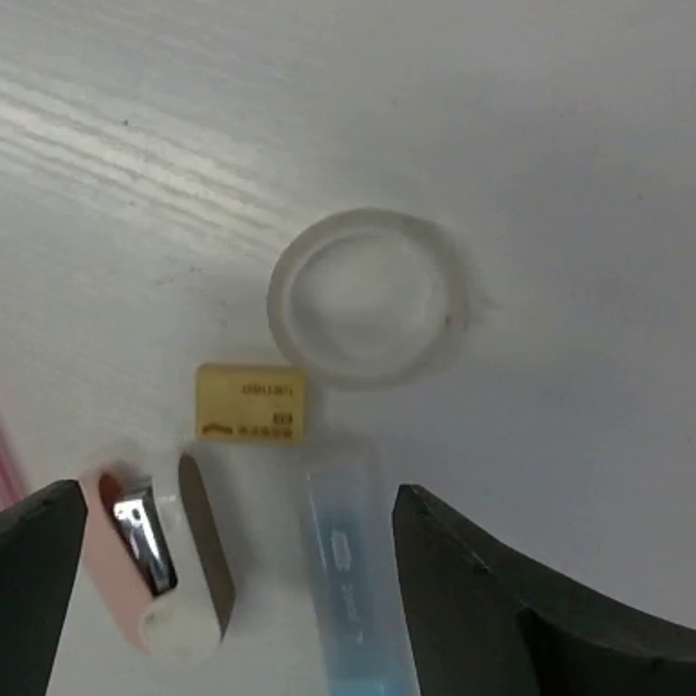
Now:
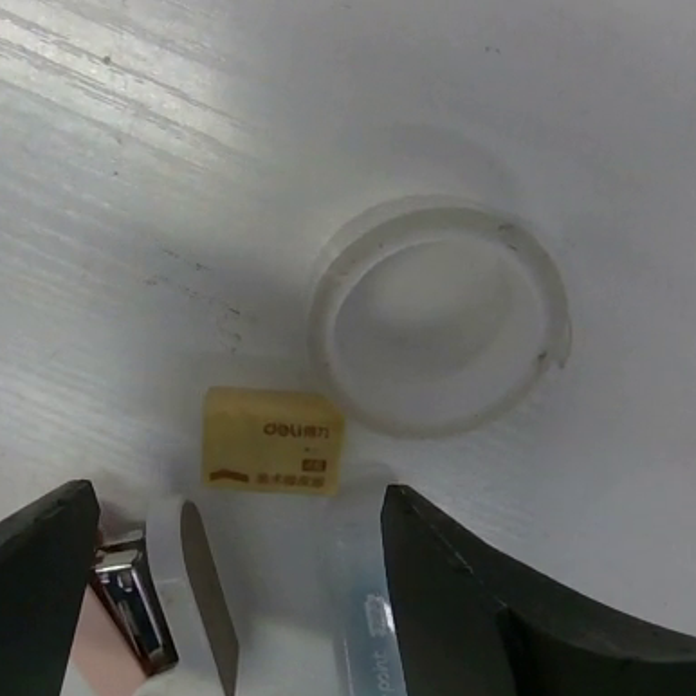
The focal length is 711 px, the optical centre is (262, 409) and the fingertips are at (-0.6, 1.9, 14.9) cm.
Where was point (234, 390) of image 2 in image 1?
[219, 364]
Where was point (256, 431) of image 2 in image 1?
[236, 392]
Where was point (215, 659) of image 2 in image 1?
[209, 586]
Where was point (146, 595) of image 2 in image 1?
[153, 531]
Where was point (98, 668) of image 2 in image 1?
[113, 588]
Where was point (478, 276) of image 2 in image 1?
[395, 262]
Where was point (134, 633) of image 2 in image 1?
[143, 560]
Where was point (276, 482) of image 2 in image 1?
[254, 433]
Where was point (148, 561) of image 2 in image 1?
[155, 504]
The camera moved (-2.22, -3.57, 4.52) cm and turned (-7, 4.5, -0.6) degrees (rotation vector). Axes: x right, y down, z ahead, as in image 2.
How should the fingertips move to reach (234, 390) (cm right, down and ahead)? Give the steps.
Match in image 1: (219, 364)
Lens distortion: small
Without the rotation = (219, 364) rotated by (7, -4.5, 0.6) degrees = (162, 274)
Disparity in y = 274 - 390 = -116 px
Pixels from centre = 274 - 409 = -135 px
Depth = (focal length · move down - pixels from centre · move ahead) / disparity = (711 · (-3.57) - (-135) · 4.52) / (-116) = (-2538.27 - (-610.2)) / (-116) = -1928.07 / (-116) = 16.6 cm
Right of the camera = (x - centre x) · depth / focal length = (234 - 262) · 16.6 / 711 = -0.7 cm
Down from the camera = (y - centre y) · depth / focal length = (390 - 409) · 16.6 / 711 = -0.4 cm
Offset = (right, down, depth) - fingertips = (-0.7, -0.4, 16.6) - (-0.6, 1.9, 14.9) = (-0.1, -2.3, 1.7) cm
Between the fingers? no
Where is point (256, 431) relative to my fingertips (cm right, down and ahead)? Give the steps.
Match in image 1: (236, 392)
Lens distortion: small
Without the rotation = (236, 392) rotated by (7, -4.5, 0.6) degrees = (180, 303)
Disparity in y = 303 - 431 = -128 px
Pixels from centre = 303 - 409 = -106 px
Depth = (focal length · move down - pixels from centre · move ahead) / disparity = (711 · (-3.57) - (-106) · 4.52) / (-128) = (-2538.27 - (-479.12)) / (-128) = -2059.15 / (-128) = 16.1 cm
Right of the camera = (x - centre x) · depth / focal length = (256 - 262) · 16.1 / 711 = -0.1 cm
Down from the camera = (y - centre y) · depth / focal length = (431 - 409) · 16.1 / 711 = 0.5 cm
Offset = (right, down, depth) - fingertips = (-0.1, 0.5, 16.1) - (-0.6, 1.9, 14.9) = (0.5, -1.4, 1.2) cm
Between the fingers? no
